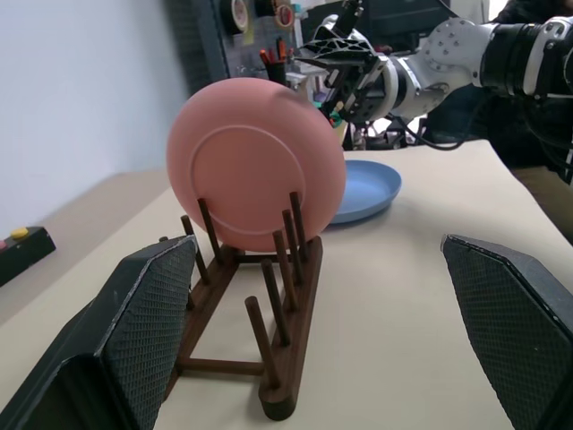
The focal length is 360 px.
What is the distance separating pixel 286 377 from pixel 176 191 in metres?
0.212

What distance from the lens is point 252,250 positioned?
38.7cm

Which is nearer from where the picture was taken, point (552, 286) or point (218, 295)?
point (552, 286)

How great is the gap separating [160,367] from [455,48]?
1.334 feet

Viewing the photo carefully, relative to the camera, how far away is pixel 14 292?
448 mm

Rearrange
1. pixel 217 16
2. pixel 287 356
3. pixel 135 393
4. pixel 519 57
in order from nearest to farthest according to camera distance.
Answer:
pixel 135 393 < pixel 287 356 < pixel 519 57 < pixel 217 16

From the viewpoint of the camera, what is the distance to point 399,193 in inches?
19.74

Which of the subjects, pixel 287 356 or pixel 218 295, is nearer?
pixel 287 356

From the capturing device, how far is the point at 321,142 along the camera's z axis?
31.7cm

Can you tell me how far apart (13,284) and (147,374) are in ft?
1.726

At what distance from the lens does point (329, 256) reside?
386 mm

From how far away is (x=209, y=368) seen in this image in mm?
269

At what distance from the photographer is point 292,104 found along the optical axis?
30.6cm

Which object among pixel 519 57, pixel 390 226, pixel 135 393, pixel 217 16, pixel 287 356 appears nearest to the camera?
pixel 135 393

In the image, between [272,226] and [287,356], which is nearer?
[287,356]

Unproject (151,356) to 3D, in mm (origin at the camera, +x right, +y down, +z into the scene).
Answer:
(-27, 28, 71)

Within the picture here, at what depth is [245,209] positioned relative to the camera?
35.7 cm

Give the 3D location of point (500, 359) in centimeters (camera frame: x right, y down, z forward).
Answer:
(4.6, 3.0, 7.5)

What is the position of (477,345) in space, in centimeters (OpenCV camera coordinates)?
(4.5, 3.0, 8.4)

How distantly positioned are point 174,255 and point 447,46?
15.33 inches

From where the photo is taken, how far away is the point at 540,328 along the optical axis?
2.49 inches

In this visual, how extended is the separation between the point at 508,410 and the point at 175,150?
0.320 metres

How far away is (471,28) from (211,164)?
0.291m
